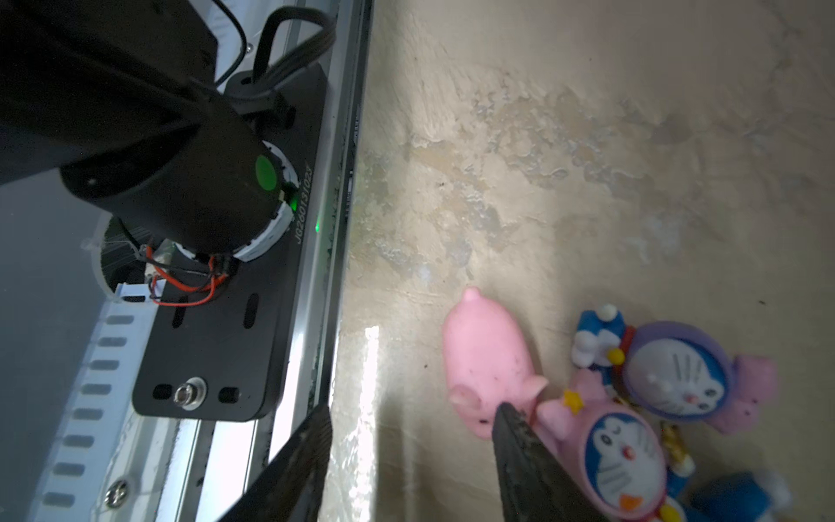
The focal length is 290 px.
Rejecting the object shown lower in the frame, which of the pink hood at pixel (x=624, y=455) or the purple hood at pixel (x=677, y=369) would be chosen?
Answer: the purple hood
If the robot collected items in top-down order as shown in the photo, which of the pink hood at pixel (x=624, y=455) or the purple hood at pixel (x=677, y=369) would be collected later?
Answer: the pink hood
